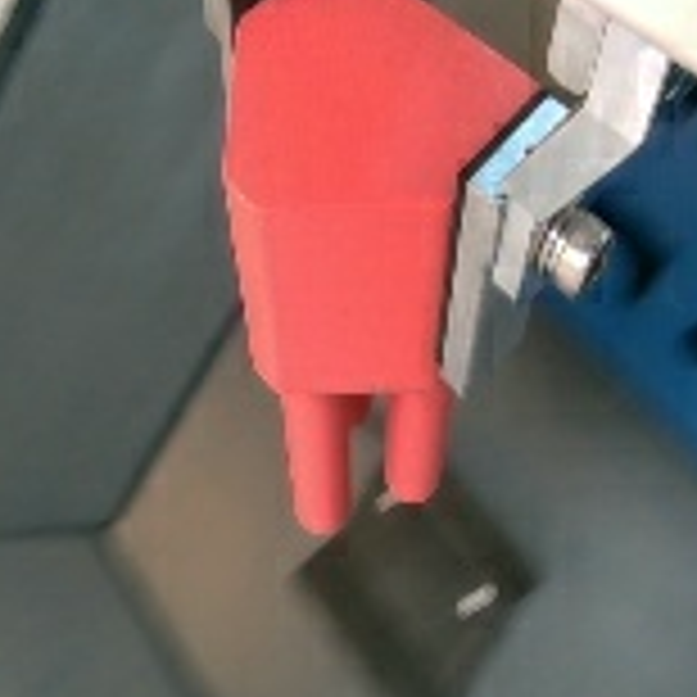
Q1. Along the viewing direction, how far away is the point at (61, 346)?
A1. roughly 0.542 m

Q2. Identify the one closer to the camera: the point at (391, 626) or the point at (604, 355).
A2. the point at (604, 355)

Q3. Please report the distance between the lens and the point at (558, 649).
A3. roughly 0.438 m

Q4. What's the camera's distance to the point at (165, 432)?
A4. roughly 0.577 m

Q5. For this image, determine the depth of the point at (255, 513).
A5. roughly 0.536 m

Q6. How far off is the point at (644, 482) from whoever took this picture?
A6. roughly 0.431 m

